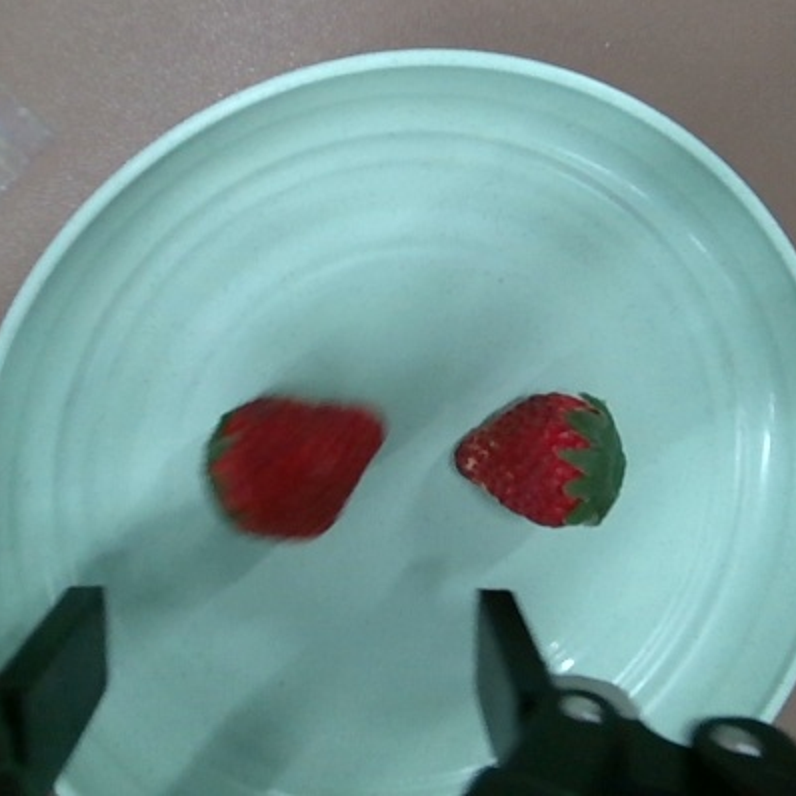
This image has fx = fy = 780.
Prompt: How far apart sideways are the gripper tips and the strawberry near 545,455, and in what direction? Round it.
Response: Right 5 centimeters.

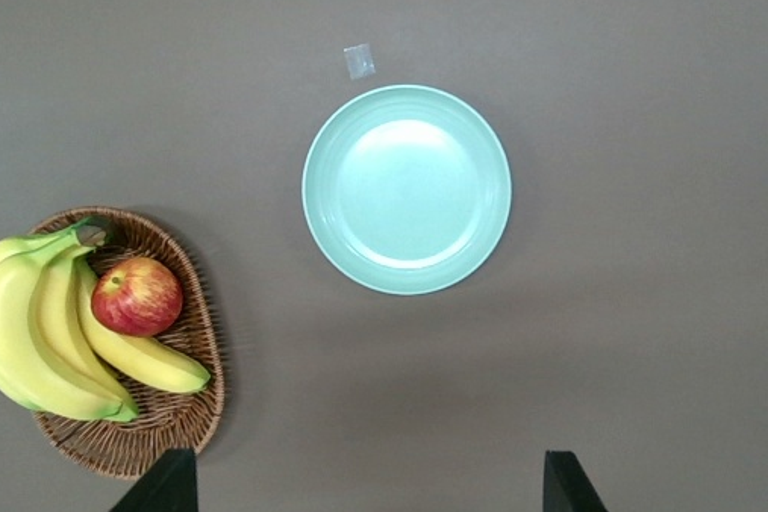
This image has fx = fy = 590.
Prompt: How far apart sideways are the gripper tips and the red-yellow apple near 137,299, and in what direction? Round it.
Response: Left 23 centimeters.

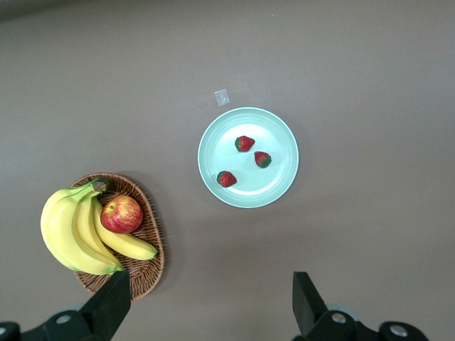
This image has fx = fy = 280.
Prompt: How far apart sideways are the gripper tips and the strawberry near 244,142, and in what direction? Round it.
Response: Right 4 centimeters.

